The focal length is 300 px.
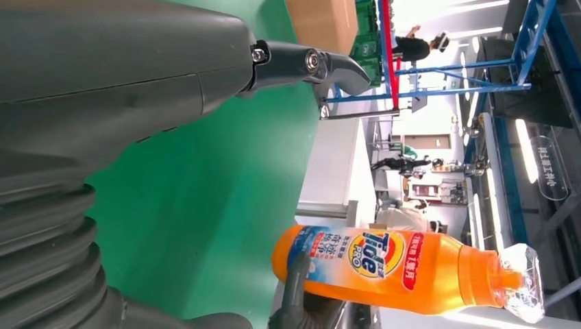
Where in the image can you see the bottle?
(403, 269)

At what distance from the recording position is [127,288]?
34.5 cm
